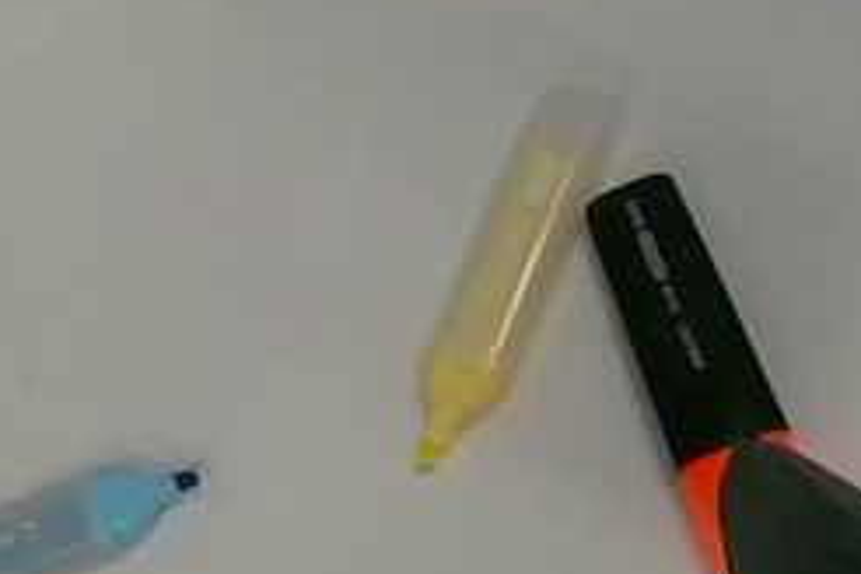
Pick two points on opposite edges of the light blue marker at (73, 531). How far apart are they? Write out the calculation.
Real size ≈ 2.5 cm
Opposite edges: (54, 485), (89, 569)
Size in pixels = sqrt((89 - 54)^2 + (569 - 485)^2) = 91 px
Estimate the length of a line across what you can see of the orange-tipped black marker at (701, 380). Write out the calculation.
Real size ≈ 2.6 cm
Opposite edges: (651, 400), (759, 359)
Size in pixels = sqrt((759 - 651)^2 + (400 - 359)^2) = 116 px
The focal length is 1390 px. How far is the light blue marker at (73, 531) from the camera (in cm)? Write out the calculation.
Distance = focal length * real size / size in pixels = 1390 * 2.5 / 91 = 38.2 cm
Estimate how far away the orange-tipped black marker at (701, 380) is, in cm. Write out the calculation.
Distance = focal length * real size / size in pixels = 1390 * 2.6 / 116 = 31.2 cm
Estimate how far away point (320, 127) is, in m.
0.388
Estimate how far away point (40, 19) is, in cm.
43.4
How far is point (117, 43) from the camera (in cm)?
42.1
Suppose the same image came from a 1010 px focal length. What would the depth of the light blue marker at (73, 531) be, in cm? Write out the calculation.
Distance = focal length * real size / size in pixels = 1010 * 2.5 / 91 = 27.7 cm
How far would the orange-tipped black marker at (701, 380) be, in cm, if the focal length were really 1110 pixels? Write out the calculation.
Distance = focal length * real size / size in pixels = 1110 * 2.6 / 116 = 24.9 cm
